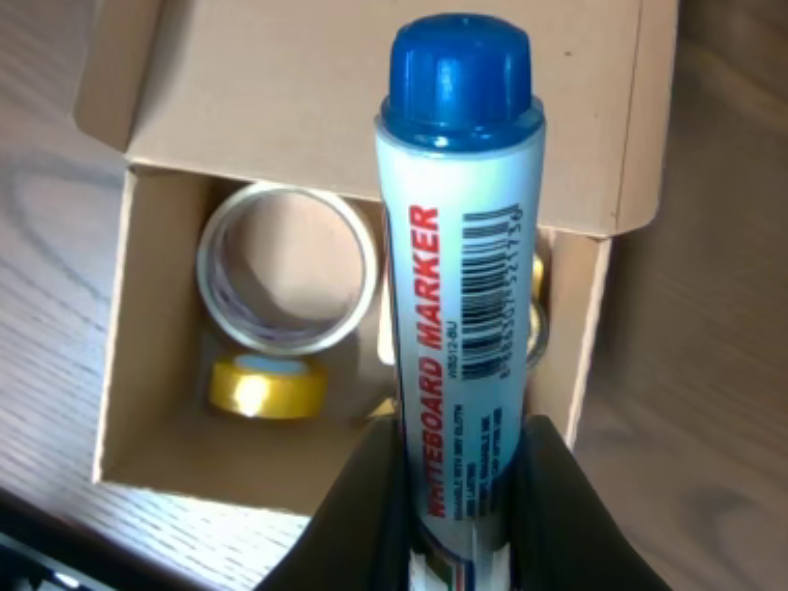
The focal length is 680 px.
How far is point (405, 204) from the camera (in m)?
0.061
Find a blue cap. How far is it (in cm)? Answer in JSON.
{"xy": [463, 104], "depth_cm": 5.6}
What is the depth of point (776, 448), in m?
0.375
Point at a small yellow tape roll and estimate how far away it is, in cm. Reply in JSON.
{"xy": [264, 388], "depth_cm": 32.1}
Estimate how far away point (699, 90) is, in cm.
35.3
